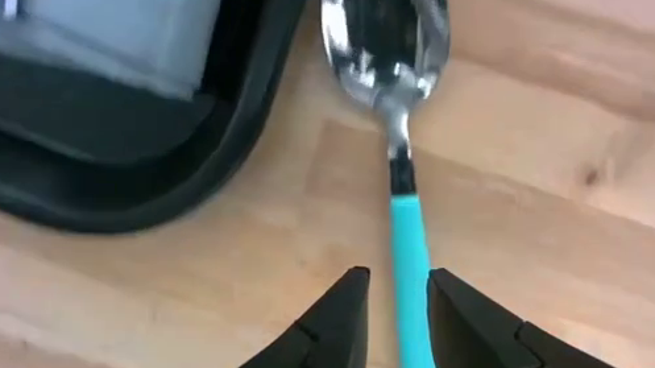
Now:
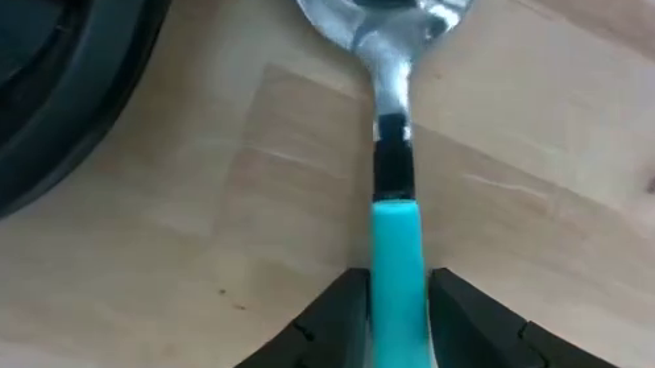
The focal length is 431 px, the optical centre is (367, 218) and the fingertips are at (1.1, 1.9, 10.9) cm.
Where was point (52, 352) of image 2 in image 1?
[199, 308]
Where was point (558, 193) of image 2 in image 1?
[521, 188]
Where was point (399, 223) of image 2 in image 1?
[407, 210]
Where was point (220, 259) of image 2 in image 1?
[300, 241]
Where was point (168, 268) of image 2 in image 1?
[269, 249]
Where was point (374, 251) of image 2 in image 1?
[393, 231]
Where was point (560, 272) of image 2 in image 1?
[530, 245]
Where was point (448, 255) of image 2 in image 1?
[448, 235]
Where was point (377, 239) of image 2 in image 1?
[394, 222]
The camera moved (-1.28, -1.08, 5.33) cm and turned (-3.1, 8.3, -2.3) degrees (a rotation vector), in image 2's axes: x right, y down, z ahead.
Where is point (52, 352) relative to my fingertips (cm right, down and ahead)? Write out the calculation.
Match in image 1: (199, 308)
Lens distortion: small
With the camera's turn undone = (199, 308) rotated by (3.1, -8.3, 2.3) degrees = (121, 281)
Shift in y = 281 - 352 = -71 px
Pixels from centre = 281 - 218 = 63 px
Depth = (focal length * move down - pixels from centre * move ahead) / shift = (431 * (-1.08) - 63 * 5.33) / (-71) = (-465.48 - 335.79) / (-71) = -801.27 / (-71) = 11.3 cm
Right of the camera ~ -8.4 cm
Down from the camera ~ 3.6 cm
Offset = (right, down, depth) - fingertips = (-8.4, 3.6, 11.3) - (1.1, 1.9, 10.9) = (-9.5, 1.7, 0.4) cm
Between the fingers? no
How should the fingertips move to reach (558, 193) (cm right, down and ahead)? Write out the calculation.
Match in image 1: (521, 188)
Lens distortion: small
With the camera's turn undone = (521, 188) rotated by (3.1, -8.3, 2.3) degrees = (456, 171)
Shift in x = 456 - 558 = -102 px
Pixels from centre = 456 - 367 = 89 px
Depth = (focal length * move right - pixels from centre * move ahead) / shift = (431 * (-1.28) - 89 * 5.33) / (-102) = (-551.68 - 474.37) / (-102) = -1026.05 / (-102) = 10.1 cm
Right of the camera = (x - centre x) * depth / focal length = (558 - 367) * 10.1 / 431 = 4.5 cm
Down from the camera = (y - centre y) * depth / focal length = (193 - 218) * 10.1 / 431 = -0.6 cm
Offset = (right, down, depth) - fingertips = (4.5, -0.6, 10.1) - (1.1, 1.9, 10.9) = (3.4, -2.5, -0.8) cm
Between the fingers? no
